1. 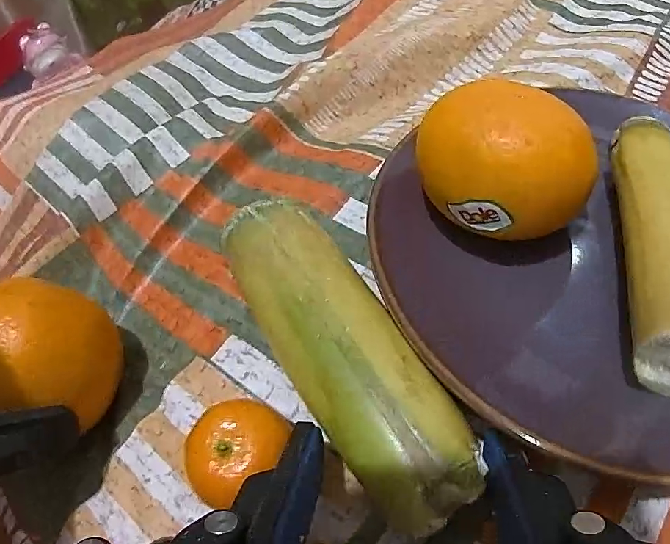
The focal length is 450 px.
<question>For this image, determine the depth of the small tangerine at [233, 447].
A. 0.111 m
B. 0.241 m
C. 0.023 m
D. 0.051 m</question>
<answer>A</answer>
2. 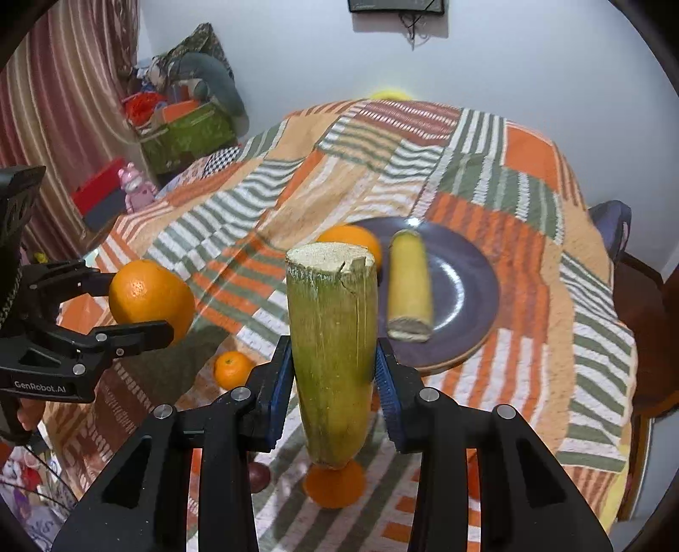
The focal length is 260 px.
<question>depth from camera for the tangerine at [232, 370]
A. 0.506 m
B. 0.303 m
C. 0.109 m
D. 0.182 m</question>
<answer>D</answer>
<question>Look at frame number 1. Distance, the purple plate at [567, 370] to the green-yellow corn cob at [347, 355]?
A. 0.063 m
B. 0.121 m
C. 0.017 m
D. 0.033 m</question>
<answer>A</answer>
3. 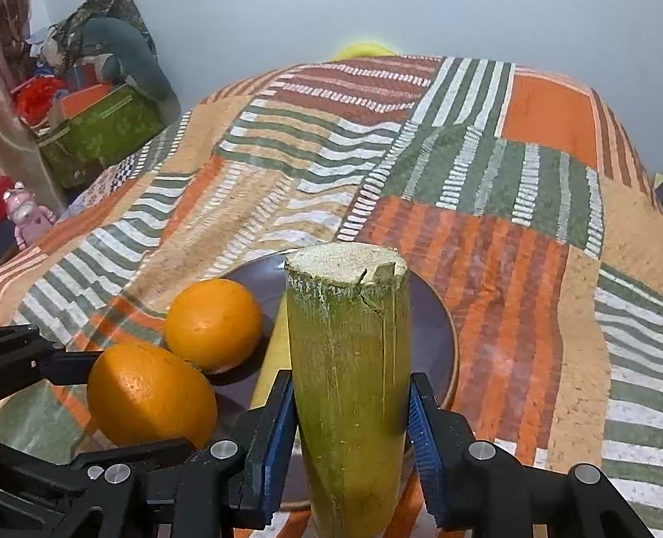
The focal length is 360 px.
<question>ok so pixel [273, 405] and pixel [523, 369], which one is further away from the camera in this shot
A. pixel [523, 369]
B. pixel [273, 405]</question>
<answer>A</answer>
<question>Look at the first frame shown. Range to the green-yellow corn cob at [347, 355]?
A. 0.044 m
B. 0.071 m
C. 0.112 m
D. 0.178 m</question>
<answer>C</answer>
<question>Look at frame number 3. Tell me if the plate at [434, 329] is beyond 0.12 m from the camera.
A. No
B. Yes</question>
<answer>B</answer>
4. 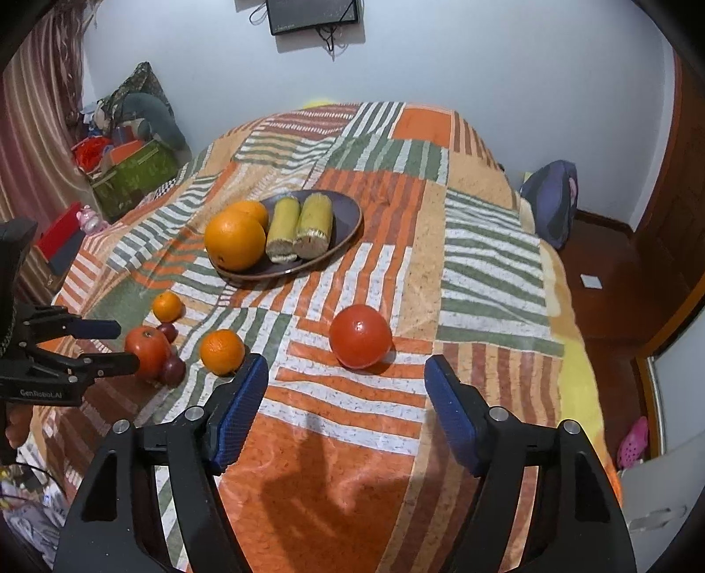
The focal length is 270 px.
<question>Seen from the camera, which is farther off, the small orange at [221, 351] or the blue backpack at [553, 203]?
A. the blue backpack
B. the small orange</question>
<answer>A</answer>
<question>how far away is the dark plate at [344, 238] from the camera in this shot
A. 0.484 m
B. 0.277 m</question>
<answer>B</answer>
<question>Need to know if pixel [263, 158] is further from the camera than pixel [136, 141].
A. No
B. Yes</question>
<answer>A</answer>
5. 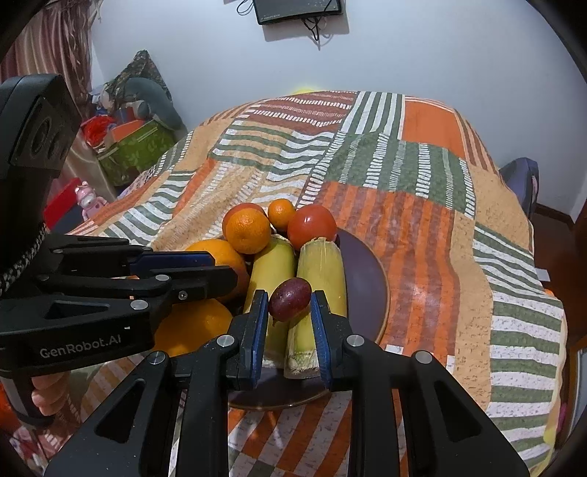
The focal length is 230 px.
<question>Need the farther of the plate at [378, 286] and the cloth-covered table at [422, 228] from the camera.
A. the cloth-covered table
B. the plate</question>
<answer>A</answer>
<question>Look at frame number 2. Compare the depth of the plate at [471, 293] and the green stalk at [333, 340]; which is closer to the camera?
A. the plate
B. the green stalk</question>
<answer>B</answer>
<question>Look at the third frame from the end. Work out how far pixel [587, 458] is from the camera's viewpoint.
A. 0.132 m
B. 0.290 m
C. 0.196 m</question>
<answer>A</answer>
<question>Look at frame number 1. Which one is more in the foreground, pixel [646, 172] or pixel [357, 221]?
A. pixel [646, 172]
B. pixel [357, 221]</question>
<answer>A</answer>
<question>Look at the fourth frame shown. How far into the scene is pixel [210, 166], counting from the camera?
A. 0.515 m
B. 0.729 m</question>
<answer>A</answer>
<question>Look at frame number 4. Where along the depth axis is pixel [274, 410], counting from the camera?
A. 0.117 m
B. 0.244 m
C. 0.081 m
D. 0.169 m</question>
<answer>D</answer>
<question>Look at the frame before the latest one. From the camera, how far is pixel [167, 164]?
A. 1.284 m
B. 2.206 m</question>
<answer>A</answer>
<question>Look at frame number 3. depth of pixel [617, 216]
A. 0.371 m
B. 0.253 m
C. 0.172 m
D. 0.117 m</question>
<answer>B</answer>
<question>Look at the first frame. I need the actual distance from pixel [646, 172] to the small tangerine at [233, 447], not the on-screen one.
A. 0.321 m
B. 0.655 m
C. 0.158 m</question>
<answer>C</answer>
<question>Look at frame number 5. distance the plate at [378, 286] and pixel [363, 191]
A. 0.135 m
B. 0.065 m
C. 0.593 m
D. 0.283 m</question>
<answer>A</answer>
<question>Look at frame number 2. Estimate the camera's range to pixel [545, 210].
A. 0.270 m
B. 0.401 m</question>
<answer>A</answer>
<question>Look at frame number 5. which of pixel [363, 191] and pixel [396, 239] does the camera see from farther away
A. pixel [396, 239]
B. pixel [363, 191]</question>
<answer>B</answer>
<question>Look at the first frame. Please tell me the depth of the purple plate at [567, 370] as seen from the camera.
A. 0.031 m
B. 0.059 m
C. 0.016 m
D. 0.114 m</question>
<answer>D</answer>
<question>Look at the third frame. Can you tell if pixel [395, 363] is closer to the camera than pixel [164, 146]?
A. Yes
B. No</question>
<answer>A</answer>
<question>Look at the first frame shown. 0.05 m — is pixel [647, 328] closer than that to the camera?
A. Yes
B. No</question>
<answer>B</answer>
